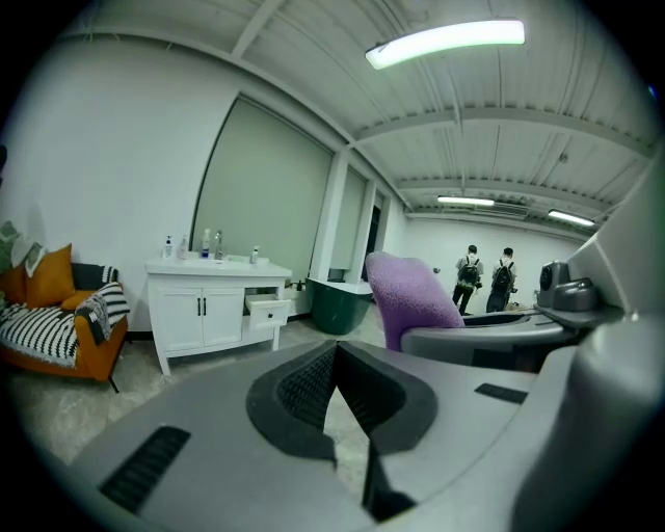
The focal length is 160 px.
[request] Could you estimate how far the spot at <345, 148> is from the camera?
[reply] 2081 millimetres or so.
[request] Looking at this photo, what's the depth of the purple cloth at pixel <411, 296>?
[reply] 101 millimetres from the camera.
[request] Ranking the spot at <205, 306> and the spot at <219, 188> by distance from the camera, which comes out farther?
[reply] The spot at <219, 188>, by depth.
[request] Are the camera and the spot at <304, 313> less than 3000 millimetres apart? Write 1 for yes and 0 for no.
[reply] 1
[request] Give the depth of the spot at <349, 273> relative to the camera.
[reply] Somewhere near 3068 millimetres.
